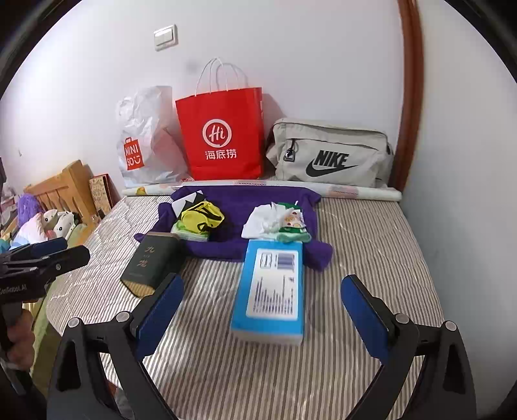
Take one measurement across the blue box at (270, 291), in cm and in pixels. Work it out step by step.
Physical size ≈ 9.0 cm
Endpoints: (237, 289), (304, 294)
Size in pixels = sqrt((304 - 237)^2 + (294 - 289)^2) = 67 px
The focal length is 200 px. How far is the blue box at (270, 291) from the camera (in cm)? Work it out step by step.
Distance = focal length * physical size / size in pixels = 200 * 9.0 / 67 = 26.9 cm
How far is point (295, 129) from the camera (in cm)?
49.3
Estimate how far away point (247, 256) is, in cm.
30.4
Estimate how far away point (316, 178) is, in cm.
51.1
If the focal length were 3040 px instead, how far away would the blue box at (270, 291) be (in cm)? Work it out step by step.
Distance = focal length * physical size / size in pixels = 3040 * 9.0 / 67 = 408.4 cm
